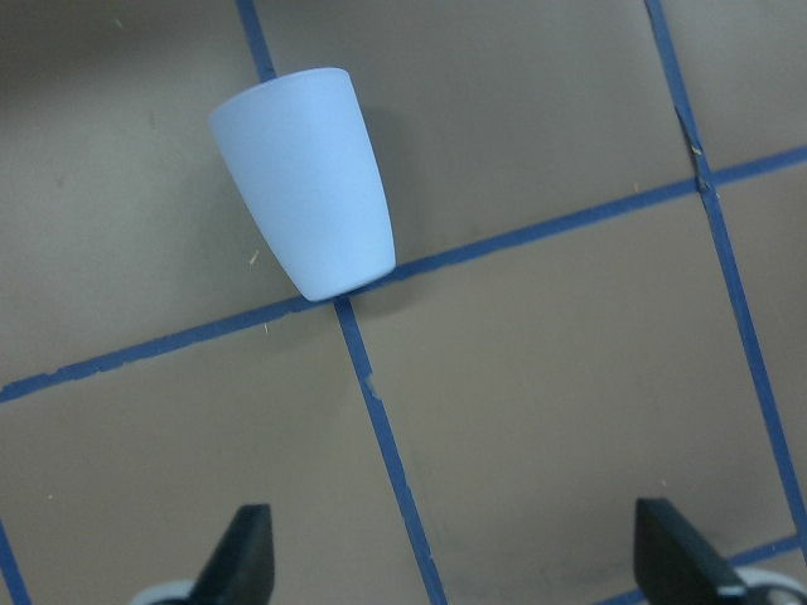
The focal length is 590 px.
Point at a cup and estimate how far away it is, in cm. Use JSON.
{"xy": [293, 139], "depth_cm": 28.2}
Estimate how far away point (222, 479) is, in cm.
35.7
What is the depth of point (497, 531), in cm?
36.6
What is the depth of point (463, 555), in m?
0.37
